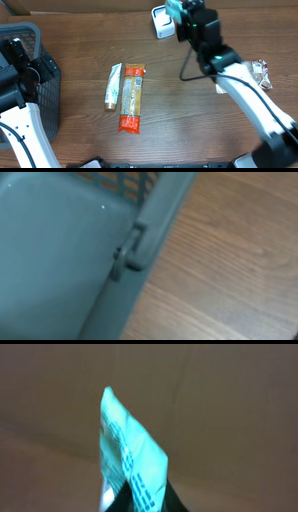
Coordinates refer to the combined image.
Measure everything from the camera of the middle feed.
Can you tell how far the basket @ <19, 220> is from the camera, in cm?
approx. 41.7 cm
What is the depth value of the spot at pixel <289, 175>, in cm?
approx. 47.0 cm
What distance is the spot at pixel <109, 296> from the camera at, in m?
approx. 0.136 m
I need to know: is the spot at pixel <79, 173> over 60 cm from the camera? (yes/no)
no
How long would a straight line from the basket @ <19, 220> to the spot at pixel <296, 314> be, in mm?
approx. 394 mm
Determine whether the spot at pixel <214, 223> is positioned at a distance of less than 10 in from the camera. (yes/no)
no
